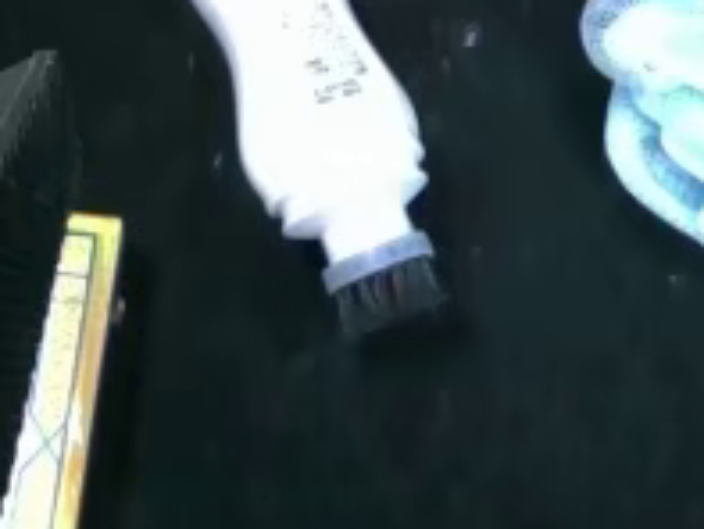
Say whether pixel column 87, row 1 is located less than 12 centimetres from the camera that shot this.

no

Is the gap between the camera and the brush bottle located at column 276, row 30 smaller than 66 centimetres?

yes

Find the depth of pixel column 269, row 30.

roughly 27 centimetres

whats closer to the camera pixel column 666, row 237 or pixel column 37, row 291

pixel column 37, row 291

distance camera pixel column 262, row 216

roughly 29 centimetres

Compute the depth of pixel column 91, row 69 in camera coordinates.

roughly 29 centimetres

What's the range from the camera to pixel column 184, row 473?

roughly 28 centimetres

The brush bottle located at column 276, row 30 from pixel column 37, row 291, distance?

roughly 17 centimetres

